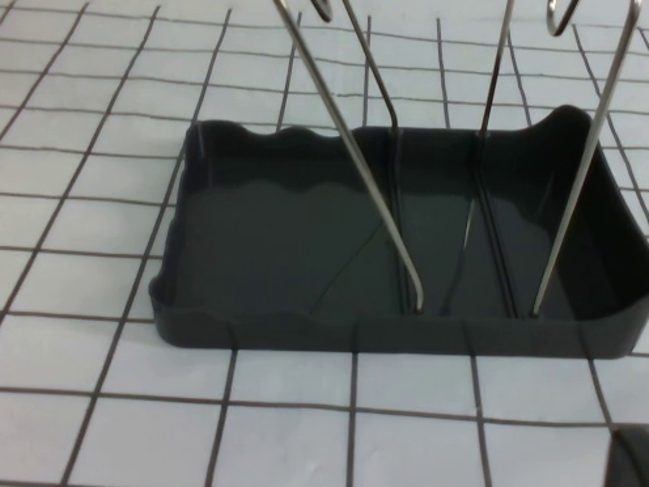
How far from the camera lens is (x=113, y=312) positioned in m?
0.347

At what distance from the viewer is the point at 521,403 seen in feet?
1.046

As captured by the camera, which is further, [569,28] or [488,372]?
[569,28]

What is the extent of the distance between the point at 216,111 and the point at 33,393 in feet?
0.703

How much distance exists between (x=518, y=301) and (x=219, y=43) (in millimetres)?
280

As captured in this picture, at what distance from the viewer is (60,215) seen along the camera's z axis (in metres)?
0.394

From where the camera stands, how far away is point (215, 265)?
37.6cm

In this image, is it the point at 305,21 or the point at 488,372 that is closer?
the point at 488,372

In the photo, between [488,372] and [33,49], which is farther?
[33,49]

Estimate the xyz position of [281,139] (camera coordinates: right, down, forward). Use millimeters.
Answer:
(-23, -57, 438)

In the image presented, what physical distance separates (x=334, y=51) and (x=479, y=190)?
16.3cm

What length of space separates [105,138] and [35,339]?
14.8 cm

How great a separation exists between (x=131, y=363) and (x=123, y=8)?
322 mm

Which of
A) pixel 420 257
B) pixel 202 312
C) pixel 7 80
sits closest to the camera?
pixel 202 312

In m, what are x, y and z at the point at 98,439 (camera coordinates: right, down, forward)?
(-0.084, 0.073, 0.298)

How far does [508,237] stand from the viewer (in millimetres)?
400

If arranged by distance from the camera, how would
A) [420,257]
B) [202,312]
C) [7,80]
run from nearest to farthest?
1. [202,312]
2. [420,257]
3. [7,80]

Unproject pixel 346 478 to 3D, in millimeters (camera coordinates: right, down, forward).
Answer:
(8, 86, 289)

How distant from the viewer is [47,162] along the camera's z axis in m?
0.424

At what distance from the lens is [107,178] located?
1.371 feet

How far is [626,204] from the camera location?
38.6 centimetres

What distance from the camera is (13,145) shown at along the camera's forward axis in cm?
43.4

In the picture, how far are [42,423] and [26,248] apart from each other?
102mm
